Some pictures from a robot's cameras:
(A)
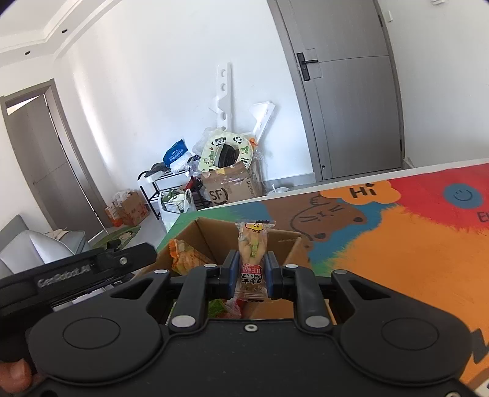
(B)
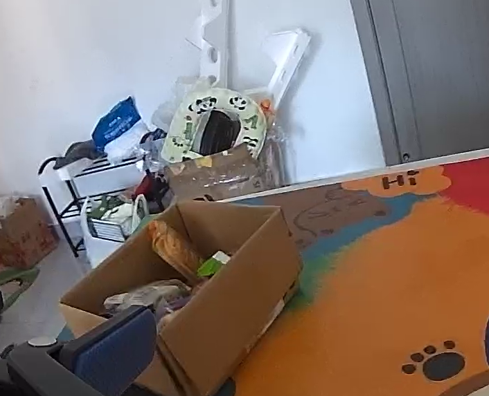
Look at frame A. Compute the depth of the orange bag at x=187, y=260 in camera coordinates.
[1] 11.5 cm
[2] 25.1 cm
[2] 25.1 cm
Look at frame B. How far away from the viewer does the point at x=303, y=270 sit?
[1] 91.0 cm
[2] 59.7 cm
[2] 59.7 cm
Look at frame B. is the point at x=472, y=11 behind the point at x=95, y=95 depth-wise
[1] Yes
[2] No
[2] No
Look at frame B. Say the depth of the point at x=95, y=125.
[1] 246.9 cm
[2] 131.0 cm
[1] 246.9 cm
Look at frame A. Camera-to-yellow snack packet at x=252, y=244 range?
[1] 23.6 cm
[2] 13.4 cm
[2] 13.4 cm
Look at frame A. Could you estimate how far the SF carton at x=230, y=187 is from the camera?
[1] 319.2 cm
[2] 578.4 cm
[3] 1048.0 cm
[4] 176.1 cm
[4] 176.1 cm
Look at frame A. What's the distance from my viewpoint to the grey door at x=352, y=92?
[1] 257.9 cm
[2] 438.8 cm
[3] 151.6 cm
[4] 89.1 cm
[3] 151.6 cm
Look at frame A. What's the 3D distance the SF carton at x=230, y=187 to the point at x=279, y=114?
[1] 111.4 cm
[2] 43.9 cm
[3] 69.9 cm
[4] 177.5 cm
[3] 69.9 cm
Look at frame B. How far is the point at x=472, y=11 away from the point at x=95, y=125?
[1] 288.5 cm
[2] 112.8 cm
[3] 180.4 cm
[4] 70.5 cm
[3] 180.4 cm
